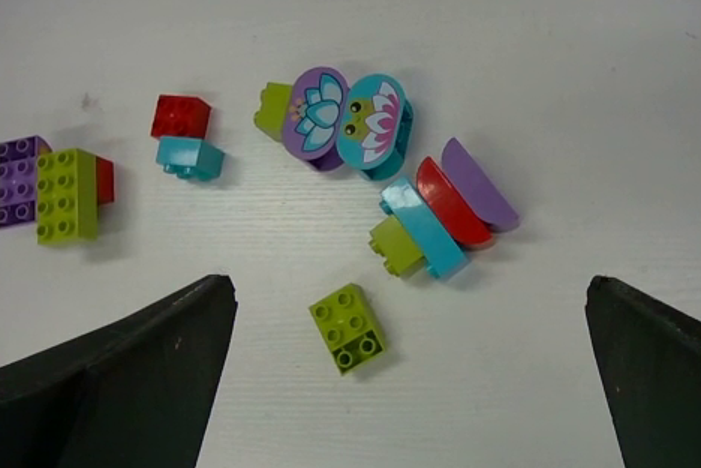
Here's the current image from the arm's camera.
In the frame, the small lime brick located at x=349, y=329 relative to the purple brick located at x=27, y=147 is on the right.
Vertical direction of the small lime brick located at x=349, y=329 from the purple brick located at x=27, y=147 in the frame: down
